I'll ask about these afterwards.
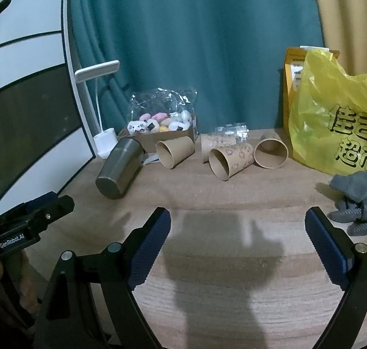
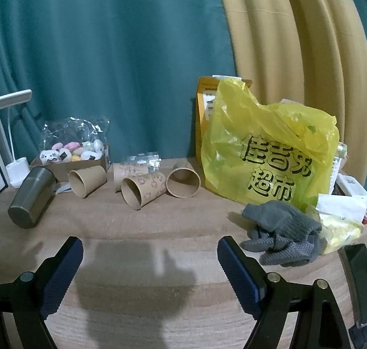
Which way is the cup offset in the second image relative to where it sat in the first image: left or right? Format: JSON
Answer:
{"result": "left"}
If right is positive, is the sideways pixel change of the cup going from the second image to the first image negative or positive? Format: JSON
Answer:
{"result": "positive"}
